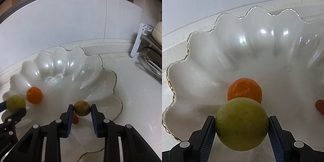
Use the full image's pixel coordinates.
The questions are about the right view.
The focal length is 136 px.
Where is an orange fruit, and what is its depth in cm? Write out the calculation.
Pixel: (244, 88)
Endpoints: (228, 88), (261, 91)
Size in the image = √((261 - 228)² + (91 - 88)²) = 33 px
Real size ≈ 4.3 cm
Depth = focal length × real size / size in the image = 136 × 4.3 / 33 = 17.7 cm
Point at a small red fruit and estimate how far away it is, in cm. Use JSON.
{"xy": [322, 108], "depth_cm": 16.7}
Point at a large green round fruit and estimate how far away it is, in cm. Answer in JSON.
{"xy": [242, 126], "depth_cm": 9.2}
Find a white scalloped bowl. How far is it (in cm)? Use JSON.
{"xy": [265, 40], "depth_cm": 22.8}
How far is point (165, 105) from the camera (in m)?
0.20
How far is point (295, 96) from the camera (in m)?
0.19
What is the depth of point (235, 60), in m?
0.22
